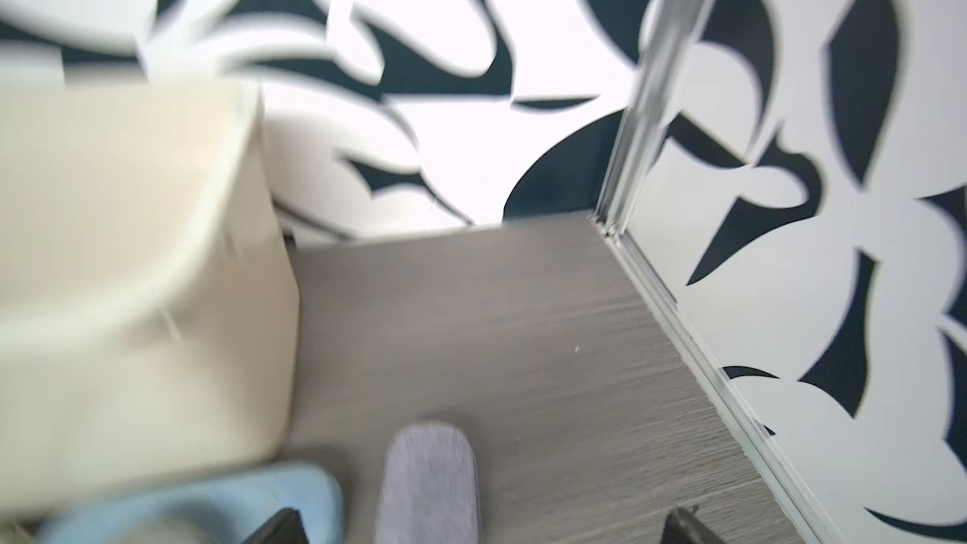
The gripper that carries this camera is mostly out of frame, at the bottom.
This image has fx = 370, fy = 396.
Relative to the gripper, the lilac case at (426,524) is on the left.
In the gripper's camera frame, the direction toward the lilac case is down.
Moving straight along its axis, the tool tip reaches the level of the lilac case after 3.2 in.
